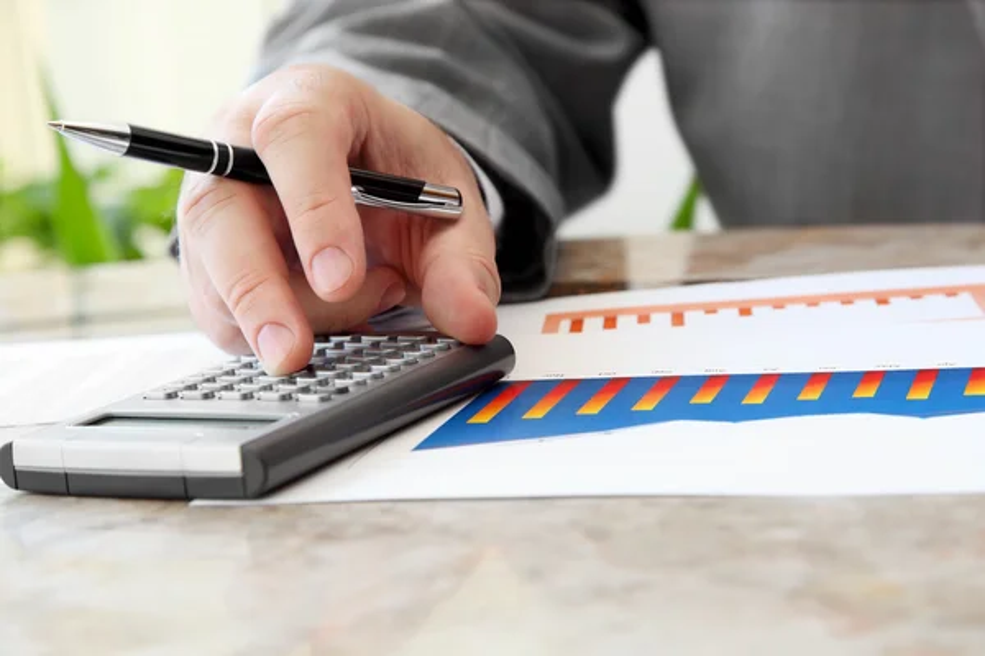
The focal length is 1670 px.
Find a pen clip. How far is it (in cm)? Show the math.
Position in the image: (407, 207)
Opposite edges: (353, 195), (460, 214)
Size in the image = √((460 - 353)² + (214 - 195)²) = 109 px
Actual size ≈ 3.8 cm
Distance from the camera = focal length × actual size / size in the image = 1670 × 3.8 / 109 = 58.2 cm
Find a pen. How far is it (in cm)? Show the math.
Position in the image: (255, 168)
Opposite edges: (51, 125), (458, 207)
Size in the image = √((458 - 51)² + (207 - 125)²) = 415 px
Actual size ≈ 13.4 cm
Distance from the camera = focal length × actual size / size in the image = 1670 × 13.4 / 415 = 53.9 cm
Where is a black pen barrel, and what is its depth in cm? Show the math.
Position in the image: (248, 164)
Opposite edges: (130, 141), (422, 191)
Size in the image = √((422 - 130)² + (191 - 141)²) = 296 px
Actual size ≈ 9.4 cm
Distance from the camera = focal length × actual size / size in the image = 1670 × 9.4 / 296 = 53.0 cm
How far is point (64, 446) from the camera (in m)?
0.446
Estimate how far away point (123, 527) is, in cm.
42.6
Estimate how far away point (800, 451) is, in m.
0.440
